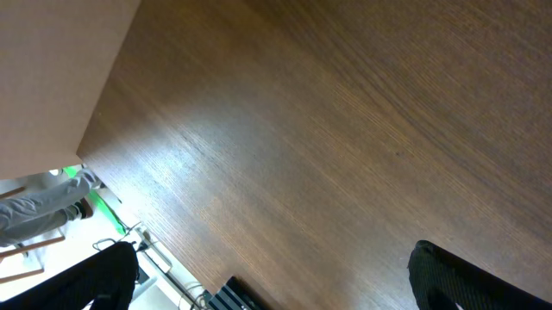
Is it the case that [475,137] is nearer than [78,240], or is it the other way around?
[475,137]

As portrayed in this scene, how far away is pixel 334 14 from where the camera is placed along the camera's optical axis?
31.1cm

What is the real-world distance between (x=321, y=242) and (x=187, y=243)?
22.2cm

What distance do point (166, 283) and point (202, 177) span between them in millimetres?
1551

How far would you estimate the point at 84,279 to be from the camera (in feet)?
0.228

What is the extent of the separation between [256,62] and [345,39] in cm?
11.1

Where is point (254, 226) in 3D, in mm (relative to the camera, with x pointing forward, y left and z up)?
(401, 33, -101)

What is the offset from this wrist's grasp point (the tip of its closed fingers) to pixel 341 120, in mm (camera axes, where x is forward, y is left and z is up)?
(235, -77, 75)

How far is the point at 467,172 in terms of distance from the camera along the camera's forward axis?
11.57 inches

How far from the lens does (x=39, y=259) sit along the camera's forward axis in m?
2.080

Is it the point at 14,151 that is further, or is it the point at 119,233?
the point at 119,233

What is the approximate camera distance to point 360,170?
0.333m

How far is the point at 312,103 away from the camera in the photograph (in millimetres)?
339

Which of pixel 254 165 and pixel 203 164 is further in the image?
pixel 203 164

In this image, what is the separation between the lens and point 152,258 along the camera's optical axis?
1688 mm

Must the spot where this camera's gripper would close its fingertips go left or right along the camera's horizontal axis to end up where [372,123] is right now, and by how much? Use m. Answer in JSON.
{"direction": "right", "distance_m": 0.109}

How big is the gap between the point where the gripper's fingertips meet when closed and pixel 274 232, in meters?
0.304

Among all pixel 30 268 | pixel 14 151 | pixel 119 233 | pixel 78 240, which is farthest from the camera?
pixel 30 268

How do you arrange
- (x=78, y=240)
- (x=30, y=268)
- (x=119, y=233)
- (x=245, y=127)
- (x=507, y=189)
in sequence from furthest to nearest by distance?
(x=30, y=268), (x=78, y=240), (x=119, y=233), (x=245, y=127), (x=507, y=189)

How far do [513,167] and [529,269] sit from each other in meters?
0.111

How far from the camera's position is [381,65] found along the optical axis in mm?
304

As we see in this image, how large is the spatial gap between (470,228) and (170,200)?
16.12 inches

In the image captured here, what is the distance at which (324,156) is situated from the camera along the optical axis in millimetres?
345

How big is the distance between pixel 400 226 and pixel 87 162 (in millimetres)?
525

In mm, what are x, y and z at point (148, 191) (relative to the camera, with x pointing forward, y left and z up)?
(462, 212, -59)

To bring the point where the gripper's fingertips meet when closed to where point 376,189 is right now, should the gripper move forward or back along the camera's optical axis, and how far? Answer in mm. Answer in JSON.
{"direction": "forward", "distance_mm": 235}

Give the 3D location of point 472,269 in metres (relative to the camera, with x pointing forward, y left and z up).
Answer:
(0.071, -0.050, -0.029)
